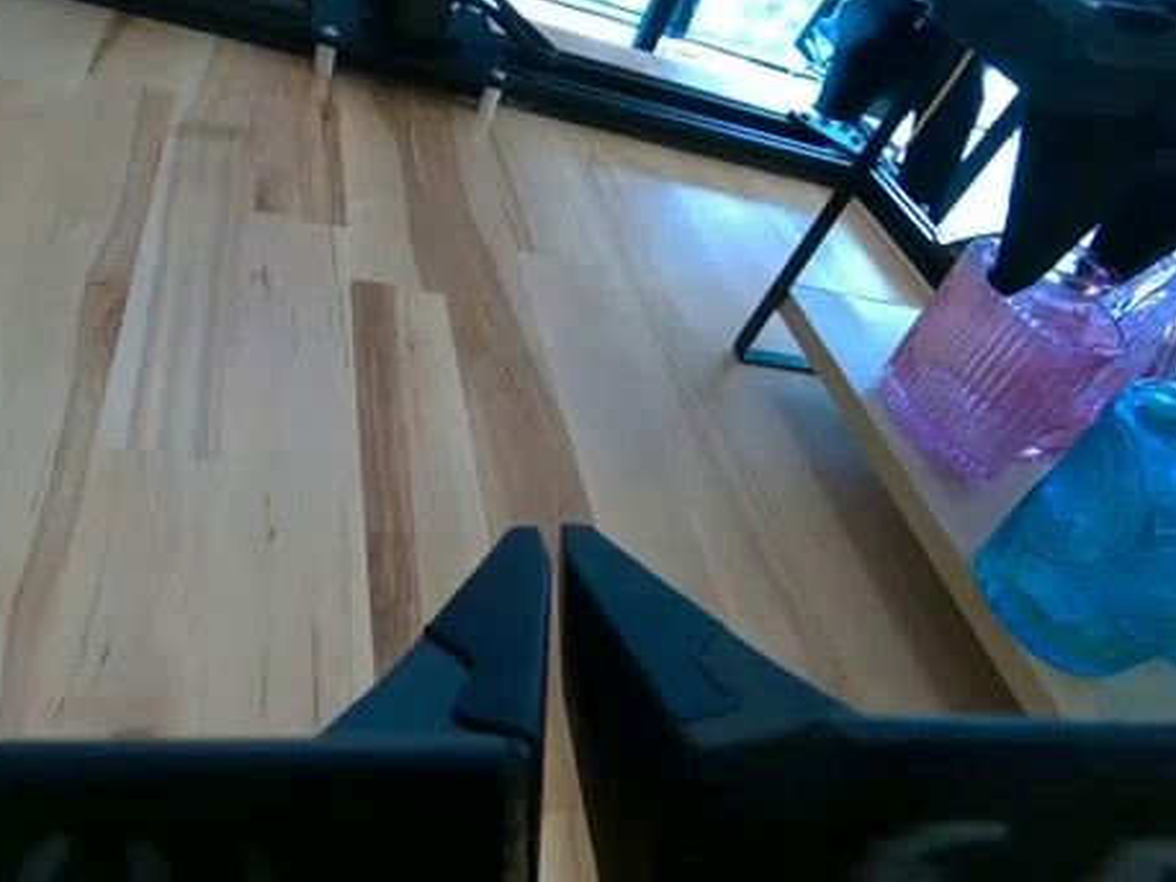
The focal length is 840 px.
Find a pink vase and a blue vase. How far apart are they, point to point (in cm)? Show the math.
Pink vase: pixel (997, 358), depth ≈ 30.7 cm
Blue vase: pixel (1128, 564), depth ≈ 25.3 cm
Difference across the image ≈ 6.7 cm
Depth difference = 30.7 - 25.3 = 5.4 cm
Total distance = √(difference across the image² + depth difference²) = √(6.7² + 5.4²) = 8.6 cm
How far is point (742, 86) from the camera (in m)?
0.685
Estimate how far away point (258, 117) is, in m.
0.451
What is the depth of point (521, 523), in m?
0.304
